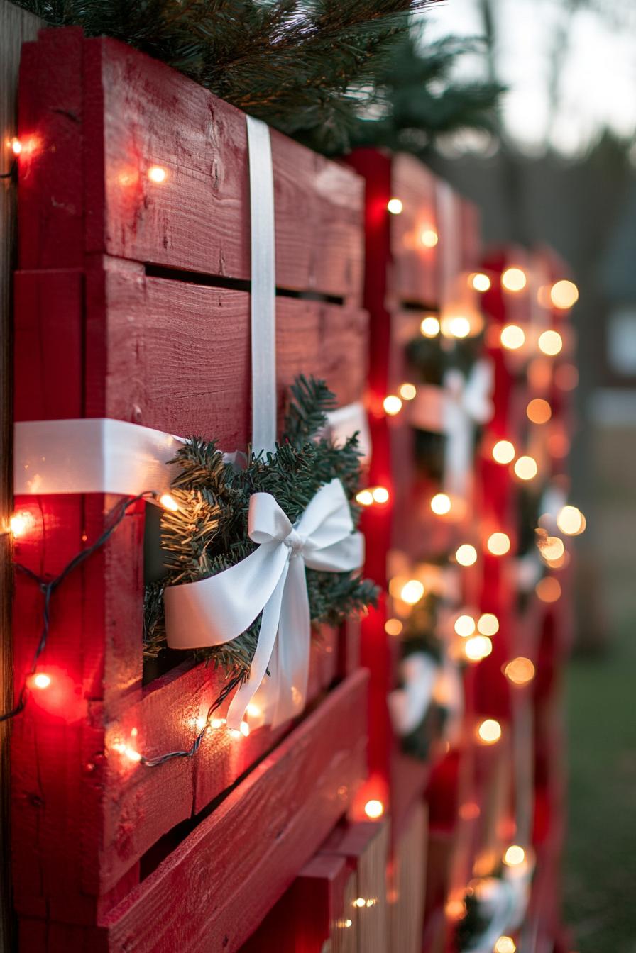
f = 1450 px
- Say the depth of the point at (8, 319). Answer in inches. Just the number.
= 40.2
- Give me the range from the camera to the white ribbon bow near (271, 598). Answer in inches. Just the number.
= 45.4
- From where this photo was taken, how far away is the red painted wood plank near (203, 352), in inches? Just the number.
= 44.7
